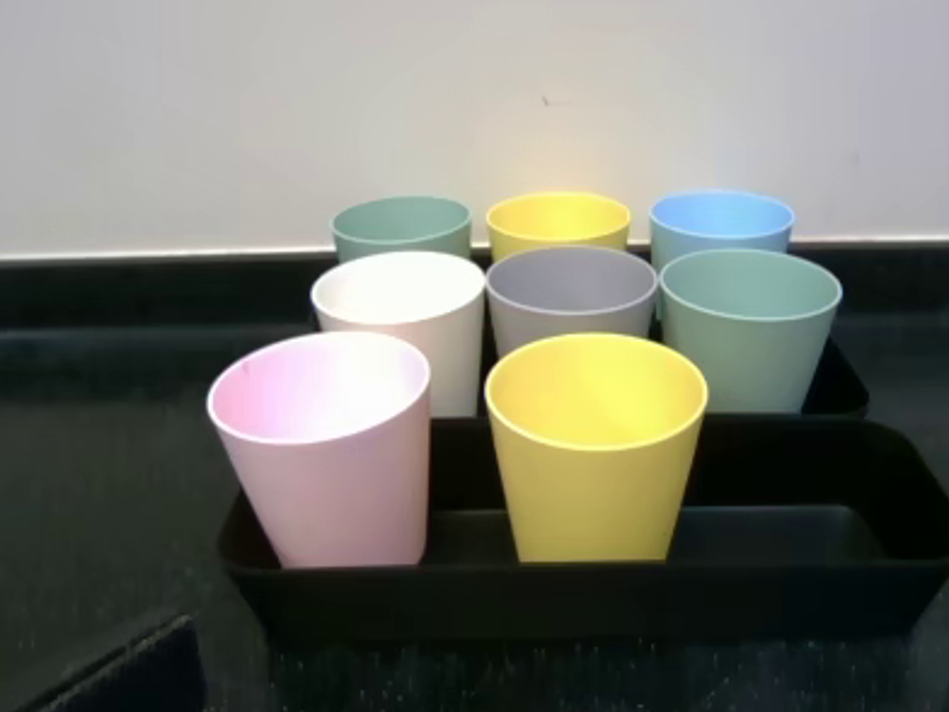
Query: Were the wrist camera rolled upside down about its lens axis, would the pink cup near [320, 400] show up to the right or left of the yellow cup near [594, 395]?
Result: right
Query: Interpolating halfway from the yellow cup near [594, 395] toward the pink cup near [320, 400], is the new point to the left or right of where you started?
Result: left
